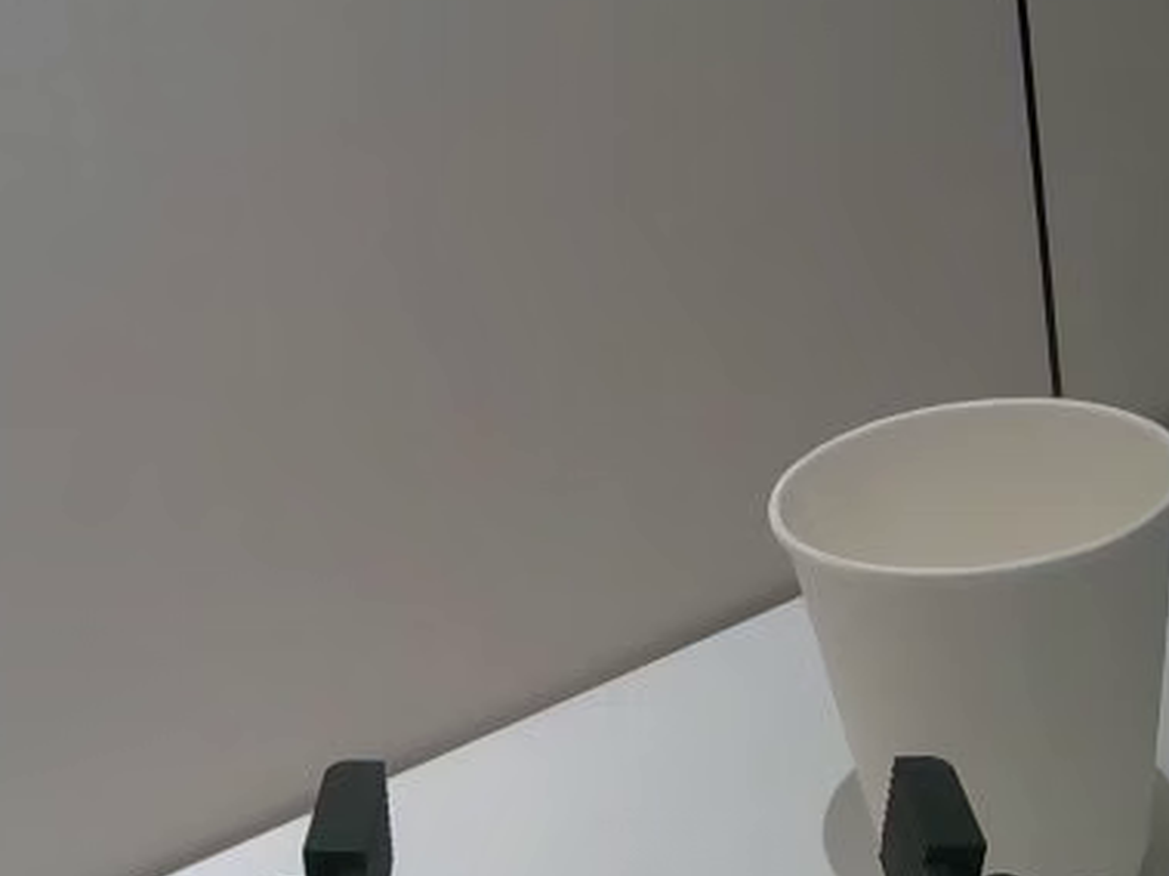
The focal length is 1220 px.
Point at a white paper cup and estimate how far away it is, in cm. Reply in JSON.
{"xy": [985, 618], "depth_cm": 23.7}
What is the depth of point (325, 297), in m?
0.37
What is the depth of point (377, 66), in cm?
35.5
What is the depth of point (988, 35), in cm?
43.2
